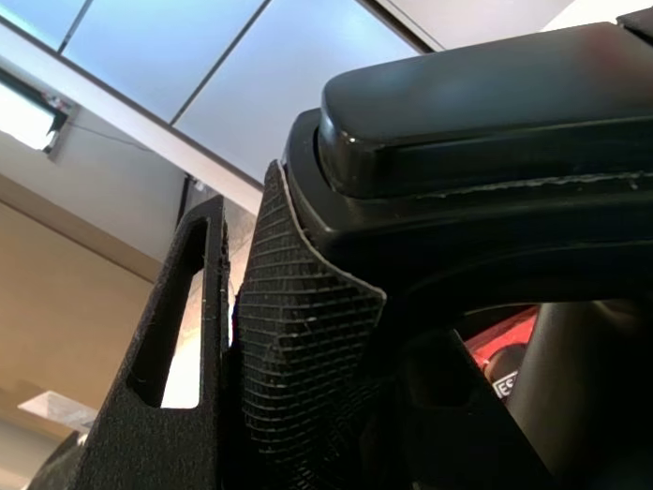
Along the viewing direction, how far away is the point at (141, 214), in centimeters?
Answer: 376.3 cm or so.
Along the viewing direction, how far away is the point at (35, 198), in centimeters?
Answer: 296.4 cm or so.
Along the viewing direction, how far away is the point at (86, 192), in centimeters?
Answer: 352.6 cm or so.
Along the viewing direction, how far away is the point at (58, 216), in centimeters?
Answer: 299.7 cm or so.
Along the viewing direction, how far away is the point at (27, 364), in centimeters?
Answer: 237.7 cm or so.
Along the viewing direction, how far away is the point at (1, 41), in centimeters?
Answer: 157.3 cm or so.
